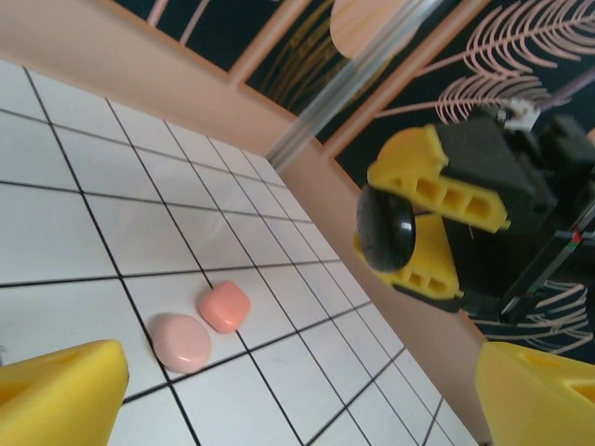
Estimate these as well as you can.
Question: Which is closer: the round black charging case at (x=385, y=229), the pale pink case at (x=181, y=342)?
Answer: The round black charging case, by the look of it.

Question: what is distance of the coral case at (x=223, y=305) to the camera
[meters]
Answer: The depth is 0.356 meters.

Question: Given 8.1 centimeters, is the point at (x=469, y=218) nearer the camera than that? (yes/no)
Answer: No.

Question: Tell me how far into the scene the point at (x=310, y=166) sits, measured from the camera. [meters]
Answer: The camera is 0.879 meters from the point at (x=310, y=166).

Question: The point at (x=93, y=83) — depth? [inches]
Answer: That's 20.0 inches.

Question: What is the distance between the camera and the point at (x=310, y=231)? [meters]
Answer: The depth is 0.727 meters.

